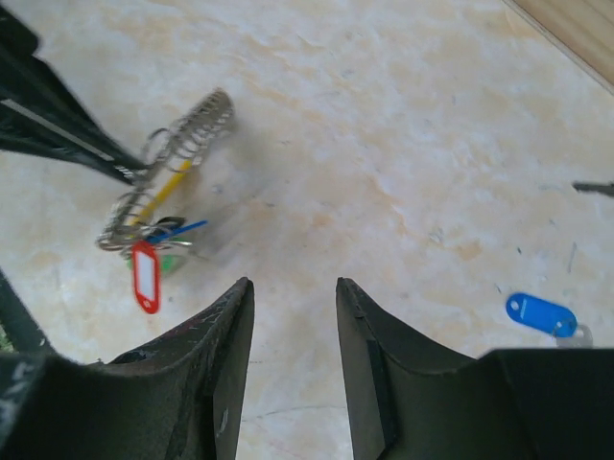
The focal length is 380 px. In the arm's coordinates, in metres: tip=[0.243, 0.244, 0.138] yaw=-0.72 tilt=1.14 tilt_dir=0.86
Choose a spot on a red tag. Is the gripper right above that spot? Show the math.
Red tag: at (146, 263)
Where the gripper would land: (301, 307)
Offset right in the picture ≈ -0.092 m
Offset up in the picture ≈ 0.022 m
Picture right, in the arm's axes = (cos(yaw), sin(yaw)) = (cos(-0.72), sin(-0.72)) = (0.752, -0.659)
Picture up, in the arm's axes = (-sin(yaw), cos(yaw)) = (0.659, 0.752)
Move = offset right × picture right + offset up × picture up = -0.092 × (0.752, -0.659) + 0.022 × (0.659, 0.752) = (-0.055, 0.077) m
Target = tip + move = (0.243, 0.244) + (-0.055, 0.077) = (0.188, 0.321) m
Distance to move = √((-0.055)² + 0.077²) = 0.095 m
Lined up (within 0.02 m)? 0.095 ≥ 0.02, so no
